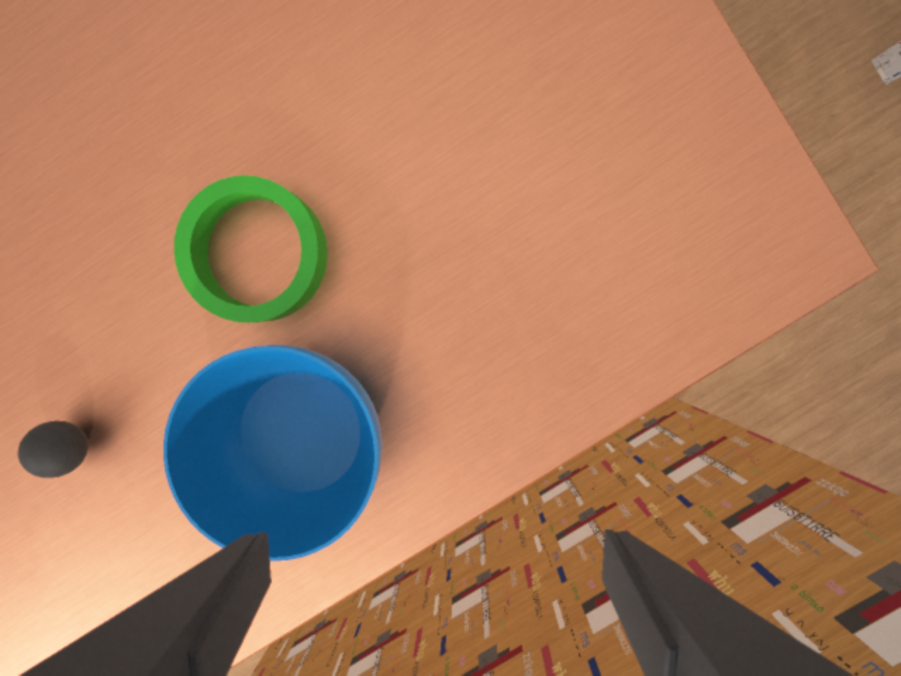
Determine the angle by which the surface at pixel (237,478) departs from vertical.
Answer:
36 deg
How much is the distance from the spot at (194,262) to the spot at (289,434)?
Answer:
13.6 cm
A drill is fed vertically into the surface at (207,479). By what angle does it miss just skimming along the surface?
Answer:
18 deg
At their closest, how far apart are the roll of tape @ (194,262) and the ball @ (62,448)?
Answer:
13.0 cm
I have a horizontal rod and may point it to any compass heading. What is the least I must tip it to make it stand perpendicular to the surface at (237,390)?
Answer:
37 deg
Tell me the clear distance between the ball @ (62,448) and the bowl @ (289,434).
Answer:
8.8 cm
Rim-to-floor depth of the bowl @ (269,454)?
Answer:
5.7 cm
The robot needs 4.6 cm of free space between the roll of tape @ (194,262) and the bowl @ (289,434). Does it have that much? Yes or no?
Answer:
no
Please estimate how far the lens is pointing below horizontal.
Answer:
86 deg
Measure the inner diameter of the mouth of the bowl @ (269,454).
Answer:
12.9 cm
